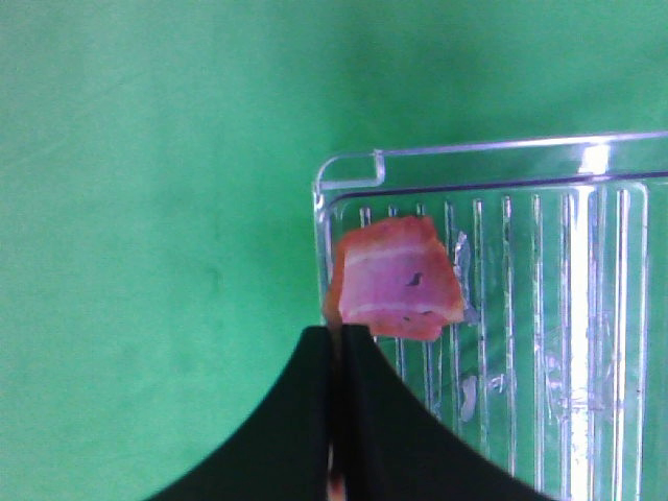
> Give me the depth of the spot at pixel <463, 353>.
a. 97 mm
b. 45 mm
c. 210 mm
c.
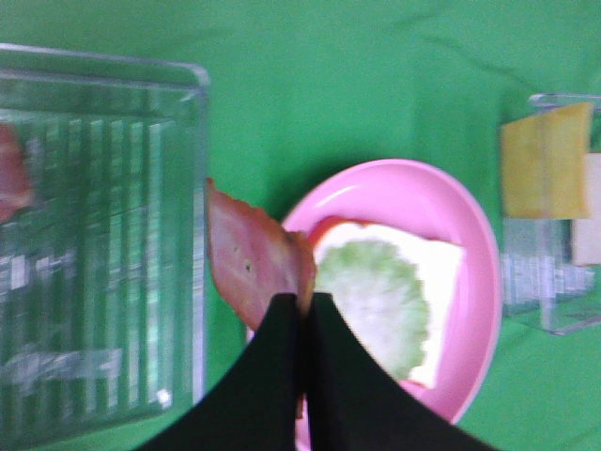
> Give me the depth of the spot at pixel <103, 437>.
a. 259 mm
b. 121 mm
a.
